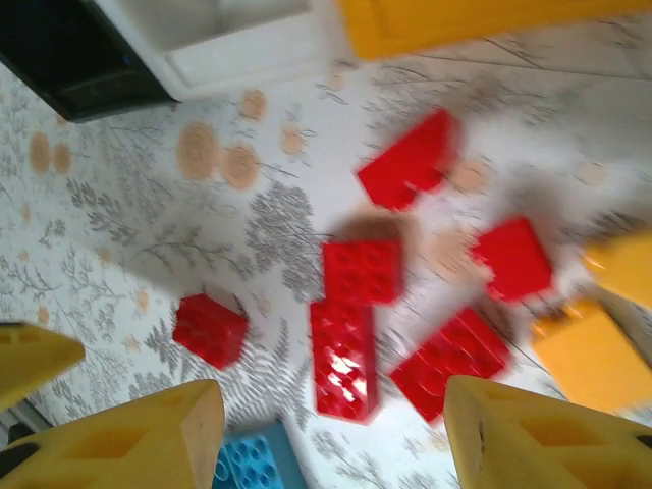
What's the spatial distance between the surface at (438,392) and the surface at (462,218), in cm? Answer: Somewhere around 8.2 cm.
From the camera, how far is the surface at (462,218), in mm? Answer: About 191 mm from the camera.
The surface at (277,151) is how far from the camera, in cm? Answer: Roughly 24.1 cm from the viewpoint.
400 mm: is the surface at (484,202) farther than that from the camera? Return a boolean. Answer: False
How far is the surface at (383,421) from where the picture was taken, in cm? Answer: I'd estimate 22.1 cm.
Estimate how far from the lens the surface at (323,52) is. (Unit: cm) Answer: I'd estimate 18.1 cm.
